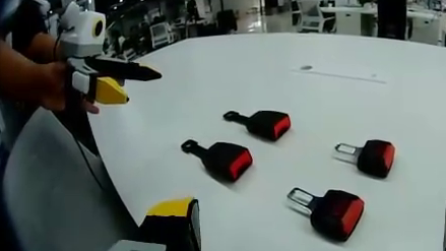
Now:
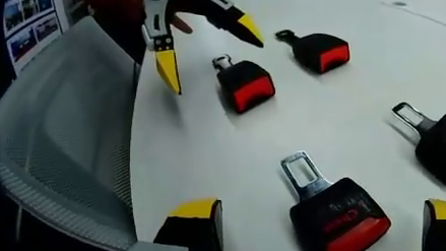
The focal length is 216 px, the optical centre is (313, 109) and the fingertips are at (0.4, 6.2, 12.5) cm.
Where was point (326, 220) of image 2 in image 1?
[332, 210]
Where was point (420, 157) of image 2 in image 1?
[361, 169]
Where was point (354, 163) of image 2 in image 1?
[326, 184]
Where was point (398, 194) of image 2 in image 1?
[359, 189]
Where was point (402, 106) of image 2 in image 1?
[340, 145]
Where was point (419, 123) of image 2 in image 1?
[353, 151]
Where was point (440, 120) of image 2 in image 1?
[365, 145]
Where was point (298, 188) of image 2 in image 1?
[305, 205]
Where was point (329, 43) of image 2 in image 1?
[275, 117]
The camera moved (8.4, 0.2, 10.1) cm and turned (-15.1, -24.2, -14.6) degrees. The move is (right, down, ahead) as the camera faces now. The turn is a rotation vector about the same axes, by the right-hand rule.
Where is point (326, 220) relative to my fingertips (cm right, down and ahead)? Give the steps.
Same point in image 1: (332, 210)
Lens distortion: significant, but it mostly cancels in the depth
Without the rotation = (332, 210) rotated by (15.1, 24.2, 14.6) degrees = (406, 167)
Parallax in x = 406 - 326 = 80 px
Pixels from centre = 406 - 313 = 93 px
Depth = (focal length * move right - pixels from centre * move ahead) / parallax = (216 * 8.4 - 93 * 10.1) / 80 = (1814.4 - 939.3) / 80 = 875.1 / 80 = 10.9 cm
Right of the camera ~ 0.7 cm
Down from the camera ~ 6.2 cm
From the fingertips = (right, down, depth) - fingertips = (0.7, 6.2, 10.9) - (0.4, 6.2, 12.5) = (0.3, 0.0, -1.6) cm
Between the fingers? yes
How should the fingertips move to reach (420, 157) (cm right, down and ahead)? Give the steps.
Same point in image 1: (361, 169)
Lens distortion: too large to triangulate
Depth by eye ~ 16.5 cm
Right of the camera ~ 9.1 cm
Down from the camera ~ 4.0 cm
From the fingertips = (right, down, depth) - fingertips = (9.1, 4.0, 16.5) - (0.4, 6.2, 12.5) = (8.7, -2.2, 4.0) cm
Between the fingers? no
